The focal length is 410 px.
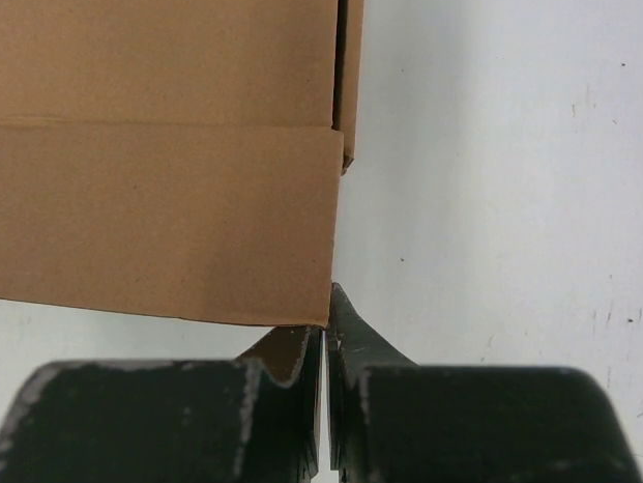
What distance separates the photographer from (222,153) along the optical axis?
0.368 ft

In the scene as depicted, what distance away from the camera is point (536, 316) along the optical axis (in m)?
0.190

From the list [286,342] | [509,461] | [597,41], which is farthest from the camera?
[597,41]

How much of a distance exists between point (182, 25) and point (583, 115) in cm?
17.5

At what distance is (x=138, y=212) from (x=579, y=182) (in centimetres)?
18.8

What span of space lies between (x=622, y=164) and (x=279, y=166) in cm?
17.0

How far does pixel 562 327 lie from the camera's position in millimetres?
190

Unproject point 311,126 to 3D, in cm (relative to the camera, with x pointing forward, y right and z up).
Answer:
(11.4, -0.3, 3.2)

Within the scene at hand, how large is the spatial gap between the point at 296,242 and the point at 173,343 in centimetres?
11.8

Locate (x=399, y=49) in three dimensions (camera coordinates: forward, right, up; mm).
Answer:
(185, 36, 88)

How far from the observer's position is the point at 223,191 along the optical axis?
0.110 metres

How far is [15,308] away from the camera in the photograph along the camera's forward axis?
19.3 cm

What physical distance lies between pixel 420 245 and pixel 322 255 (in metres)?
0.096

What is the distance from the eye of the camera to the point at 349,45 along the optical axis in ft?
0.400

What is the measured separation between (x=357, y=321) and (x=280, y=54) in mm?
80

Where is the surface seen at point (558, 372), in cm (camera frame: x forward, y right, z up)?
(3.3, 2.0, -1.1)

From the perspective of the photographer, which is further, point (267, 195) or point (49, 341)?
point (49, 341)

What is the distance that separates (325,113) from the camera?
11.6cm

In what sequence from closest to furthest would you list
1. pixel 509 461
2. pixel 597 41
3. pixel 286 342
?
pixel 509 461
pixel 286 342
pixel 597 41

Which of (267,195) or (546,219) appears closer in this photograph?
(267,195)

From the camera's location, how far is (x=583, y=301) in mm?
189

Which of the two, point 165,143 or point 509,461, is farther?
point 165,143

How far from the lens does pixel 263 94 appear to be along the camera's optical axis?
11.7 cm
